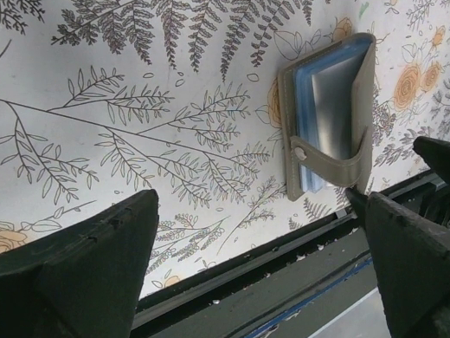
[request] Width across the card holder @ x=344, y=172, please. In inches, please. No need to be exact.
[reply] ~2 inches
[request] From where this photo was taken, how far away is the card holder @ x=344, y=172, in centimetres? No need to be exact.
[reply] ~22 centimetres
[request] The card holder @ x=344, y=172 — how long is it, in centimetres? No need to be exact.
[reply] ~9 centimetres
